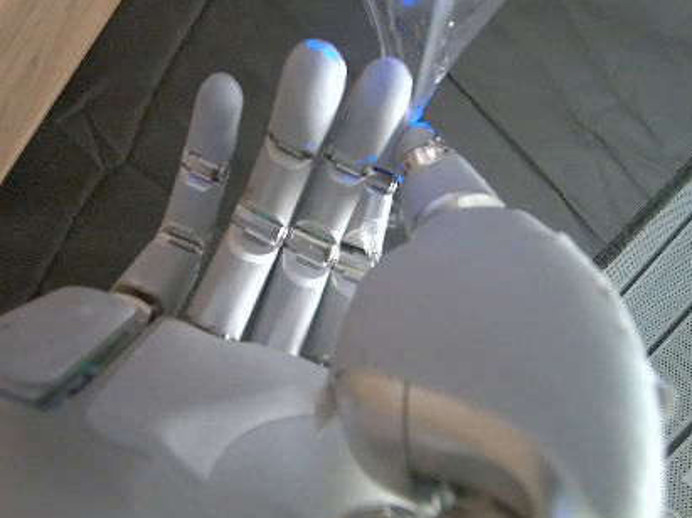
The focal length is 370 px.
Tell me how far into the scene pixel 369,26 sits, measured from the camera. 21.1 inches.
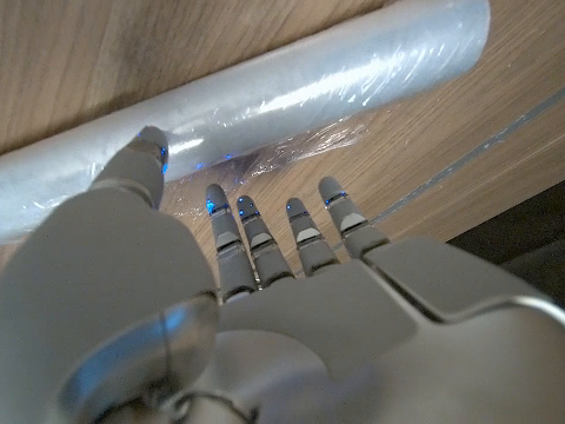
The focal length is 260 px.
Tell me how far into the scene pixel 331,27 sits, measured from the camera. 6.3 inches.
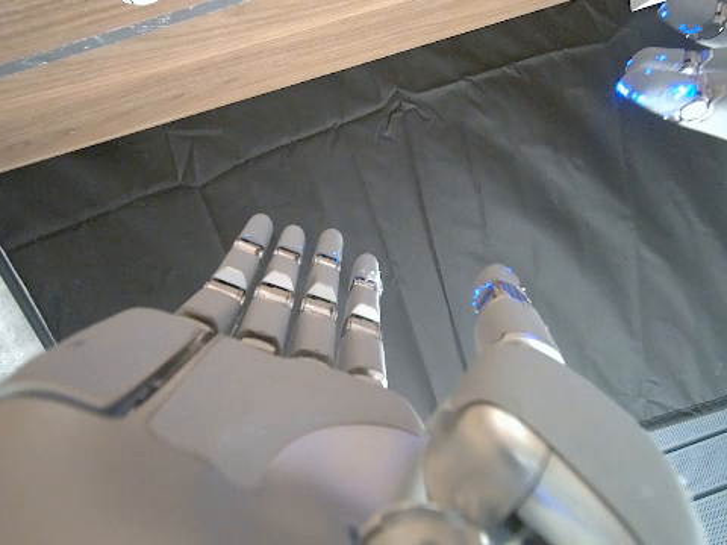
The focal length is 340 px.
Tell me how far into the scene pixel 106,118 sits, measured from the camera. 18.9 inches.
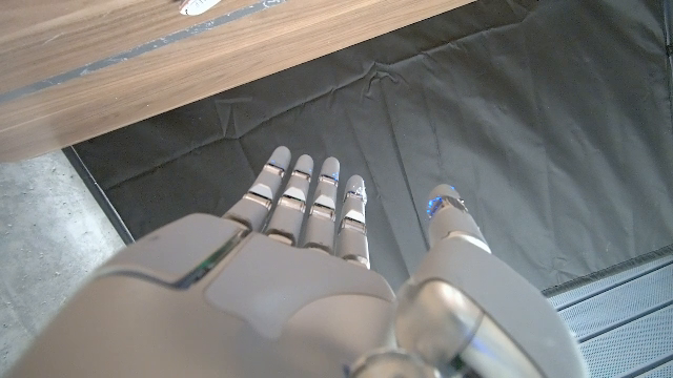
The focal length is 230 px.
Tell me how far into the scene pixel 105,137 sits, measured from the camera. 23.0 inches.
